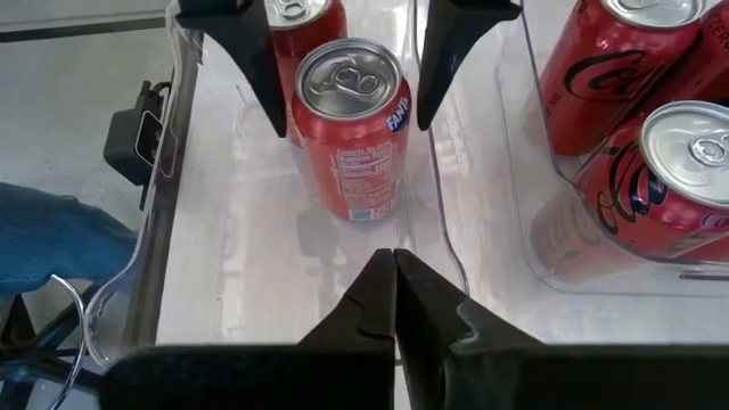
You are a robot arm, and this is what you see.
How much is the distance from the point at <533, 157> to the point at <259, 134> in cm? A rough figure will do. 24 cm
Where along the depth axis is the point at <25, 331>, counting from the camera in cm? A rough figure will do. 110 cm
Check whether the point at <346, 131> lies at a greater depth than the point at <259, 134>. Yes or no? no
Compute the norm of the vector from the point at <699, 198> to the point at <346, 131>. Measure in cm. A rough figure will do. 16 cm
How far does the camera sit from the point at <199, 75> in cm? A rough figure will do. 37 cm
